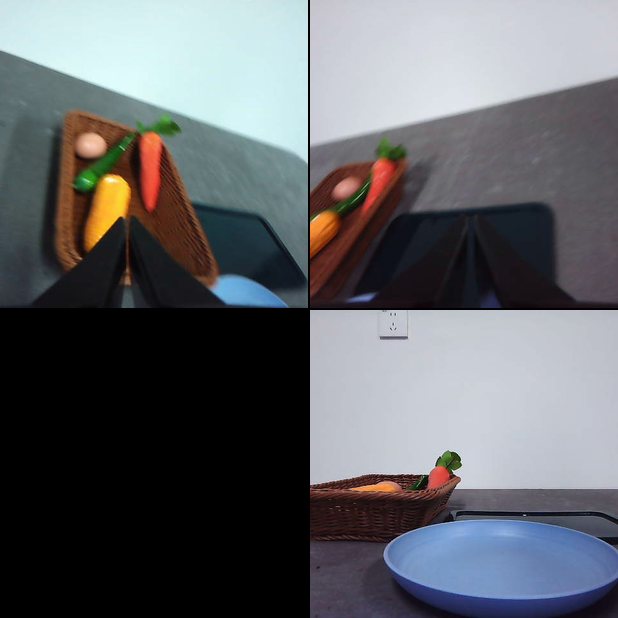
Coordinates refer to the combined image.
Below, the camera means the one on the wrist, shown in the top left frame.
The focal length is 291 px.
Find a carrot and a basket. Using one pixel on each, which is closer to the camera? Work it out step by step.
Carrot: pixel (149, 168), depth ≈ 48.0 cm
Basket: pixel (177, 222), depth ≈ 41.8 cm
Comparison: 41.8 < 48.0
Closer to the camera: basket
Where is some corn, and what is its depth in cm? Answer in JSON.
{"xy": [105, 208], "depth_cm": 35.6}
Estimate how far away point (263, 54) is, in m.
0.835
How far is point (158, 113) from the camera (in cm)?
83.6
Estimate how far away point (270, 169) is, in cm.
89.4
